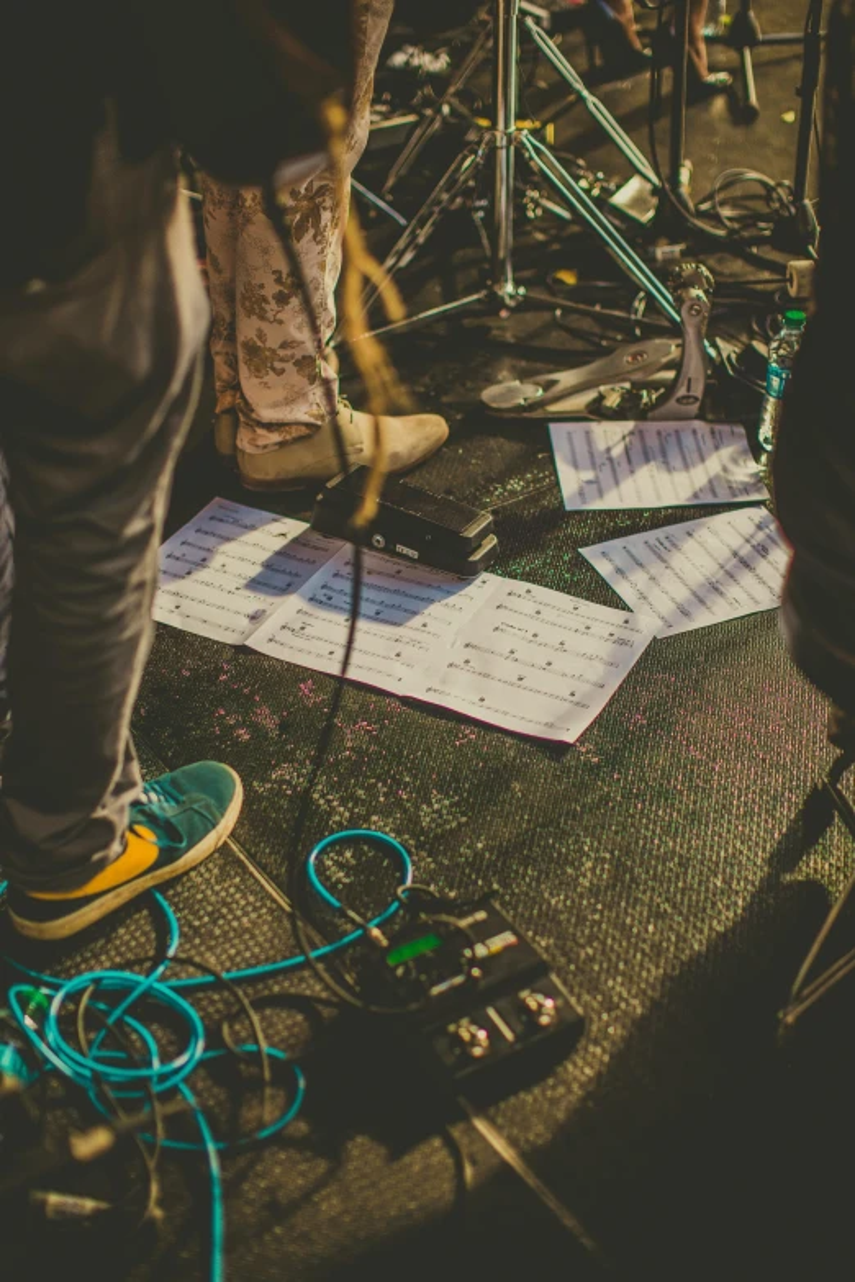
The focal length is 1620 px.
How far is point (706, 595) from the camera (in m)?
2.018
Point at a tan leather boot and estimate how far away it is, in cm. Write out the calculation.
Position in the image: (356, 449)
Edges: (239, 473), (447, 426)
Span in the image = √((447 − 239)² + (473 − 426)²) = 213 px
Physical span ≈ 29.1 cm
Distance = focal length × physical span / span in the image = 1620 × 29.1 / 213 = 221.3 cm
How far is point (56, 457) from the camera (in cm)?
140.4
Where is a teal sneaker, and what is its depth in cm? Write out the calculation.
Position in the image: (146, 852)
Edges: (27, 935), (239, 780)
Span in the image = √((239 − 27)² + (935 − 780)²) = 263 px
Physical span ≈ 27.6 cm
Distance = focal length × physical span / span in the image = 1620 × 27.6 / 263 = 170.0 cm
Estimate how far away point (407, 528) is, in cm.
206.8
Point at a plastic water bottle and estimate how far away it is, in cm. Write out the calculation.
Position in the image: (778, 375)
Edges: (764, 449), (793, 310)
Span in the image = √((793 − 764)² + (449 − 310)²) = 142 px
Physical span ≈ 19.2 cm
Distance = focal length × physical span / span in the image = 1620 × 19.2 / 142 = 219.0 cm
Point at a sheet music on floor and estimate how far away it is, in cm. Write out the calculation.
Position in the image: (397, 622)
Edges: (161, 559), (623, 677)
Span in the image = √((623 − 161)² + (677 − 559)²) = 477 px
Physical span ≈ 58.8 cm
Distance = focal length × physical span / span in the image = 1620 × 58.8 / 477 = 199.7 cm
